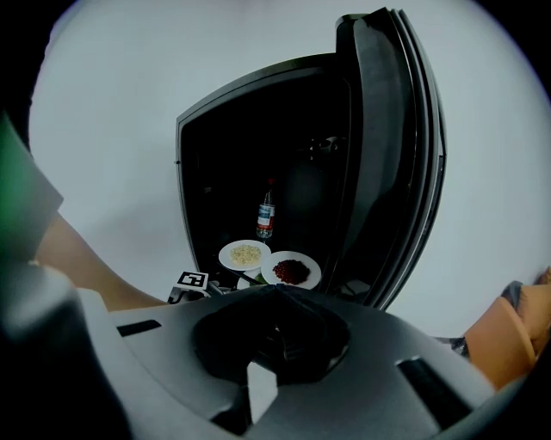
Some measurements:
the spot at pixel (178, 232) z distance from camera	525 millimeters
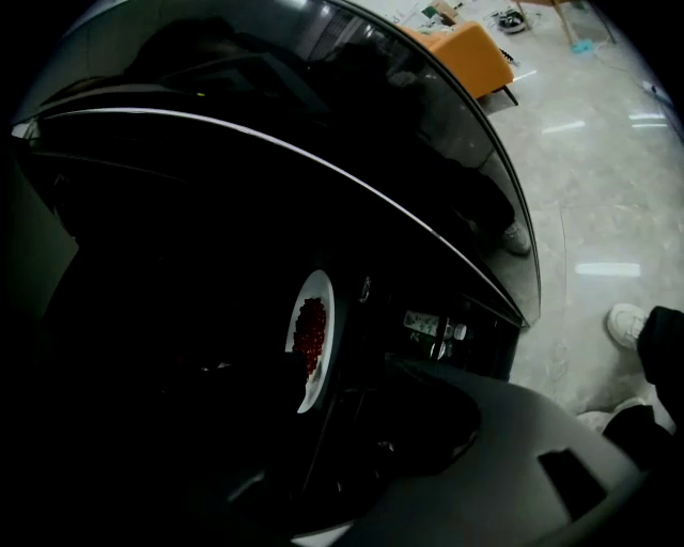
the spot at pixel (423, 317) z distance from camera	401 millimeters
